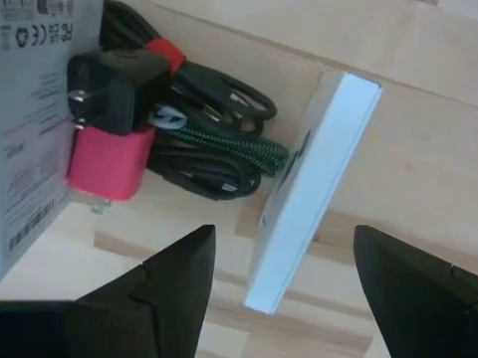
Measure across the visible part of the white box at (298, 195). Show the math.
Real size ≈ 11.3 cm
Opposite edges: (247, 305), (356, 75)
Apparent size = sqrt((356 - 247)^2 + (305 - 75)^2) = 255 px
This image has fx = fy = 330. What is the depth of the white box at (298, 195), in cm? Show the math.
Depth = focal length * real size / apparent size = 330 * 11.3 / 255 = 14.6 cm
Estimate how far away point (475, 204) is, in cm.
22.6
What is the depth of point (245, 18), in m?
0.190
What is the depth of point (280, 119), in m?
0.210
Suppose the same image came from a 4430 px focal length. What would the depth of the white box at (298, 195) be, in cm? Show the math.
Depth = focal length * real size / apparent size = 4430 * 11.3 / 255 = 196.3 cm
